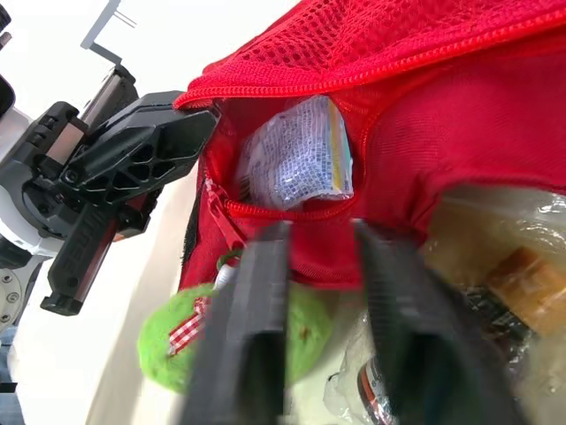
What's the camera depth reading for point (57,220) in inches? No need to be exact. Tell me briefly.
6 in from the camera.
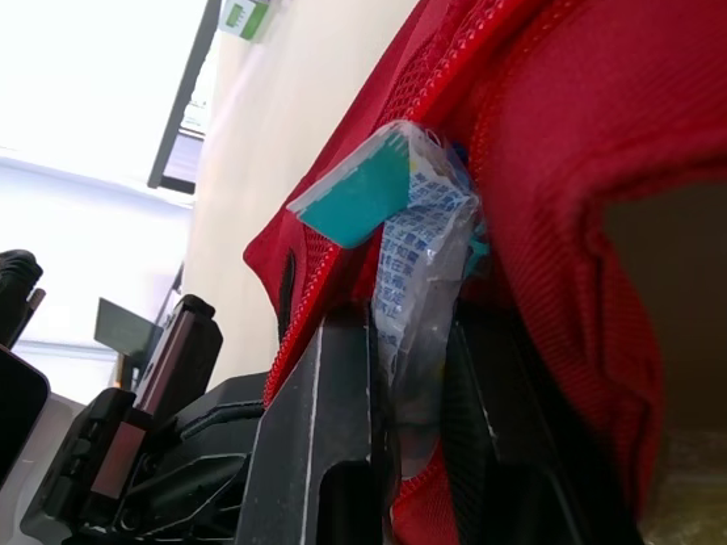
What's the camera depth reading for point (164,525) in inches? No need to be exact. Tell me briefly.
5 in from the camera.
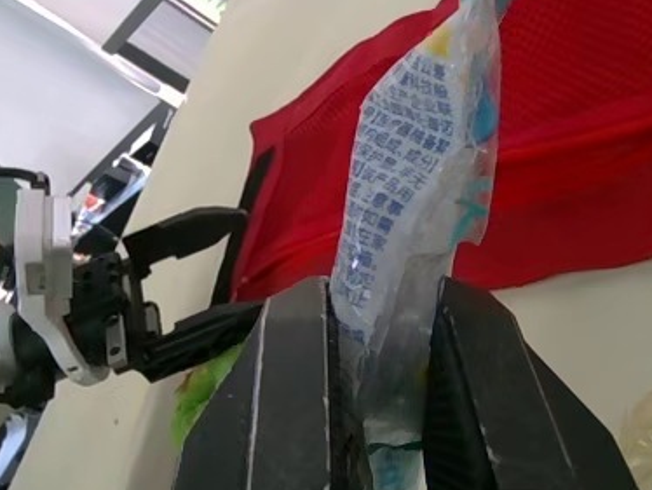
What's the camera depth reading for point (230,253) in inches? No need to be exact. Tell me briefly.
18 in from the camera.
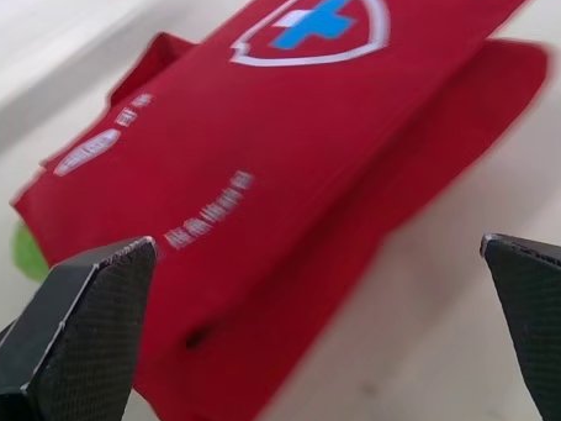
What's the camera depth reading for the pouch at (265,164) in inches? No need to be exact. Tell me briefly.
6 in from the camera.
